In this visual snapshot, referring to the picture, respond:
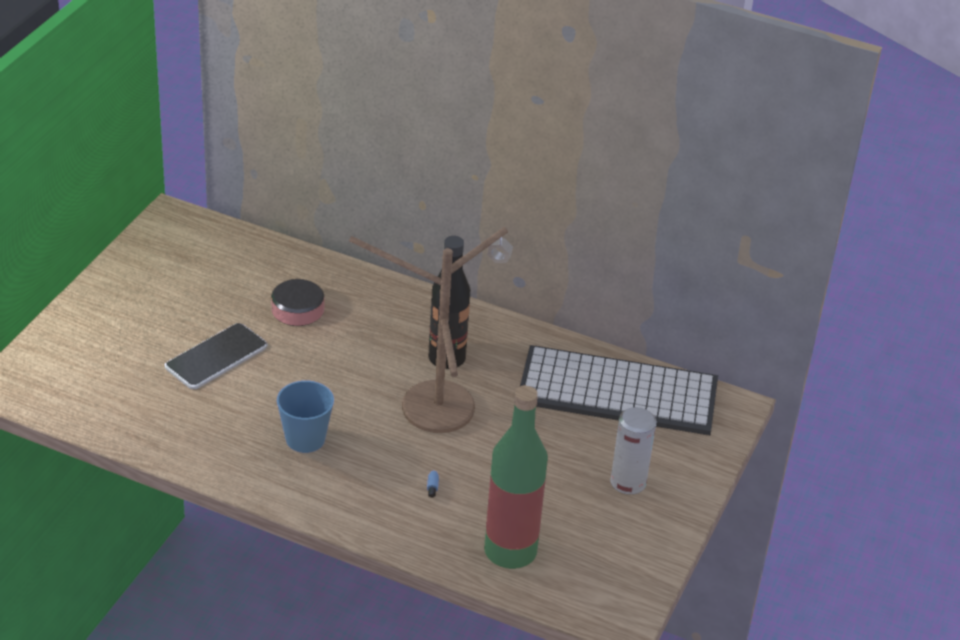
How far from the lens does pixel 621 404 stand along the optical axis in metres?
2.95

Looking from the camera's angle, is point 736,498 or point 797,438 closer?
point 736,498

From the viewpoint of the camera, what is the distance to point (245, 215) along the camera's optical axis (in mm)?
3510

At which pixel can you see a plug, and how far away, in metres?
(432,484), 2.791 metres

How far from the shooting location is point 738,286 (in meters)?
3.13

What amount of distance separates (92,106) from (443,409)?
72.8 cm

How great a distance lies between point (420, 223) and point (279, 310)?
39.2 cm

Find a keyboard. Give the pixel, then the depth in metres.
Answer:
[620,388], 2.971 metres

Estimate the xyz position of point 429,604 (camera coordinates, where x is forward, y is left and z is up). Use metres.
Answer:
(3.711, 0.098, -0.550)

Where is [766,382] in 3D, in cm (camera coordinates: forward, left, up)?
(322.1, -48.1, -10.5)

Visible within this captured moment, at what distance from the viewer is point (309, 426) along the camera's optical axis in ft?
9.19

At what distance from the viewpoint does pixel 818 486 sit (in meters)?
4.02

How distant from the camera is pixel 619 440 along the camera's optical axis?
108.84 inches

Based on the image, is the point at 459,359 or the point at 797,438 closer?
the point at 459,359

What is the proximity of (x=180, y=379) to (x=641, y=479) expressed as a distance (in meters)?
0.72

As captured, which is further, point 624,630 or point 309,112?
point 309,112

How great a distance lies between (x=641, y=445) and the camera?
9.027ft

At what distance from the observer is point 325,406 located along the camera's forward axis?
2852 millimetres

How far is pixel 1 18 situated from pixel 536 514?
5.824 feet
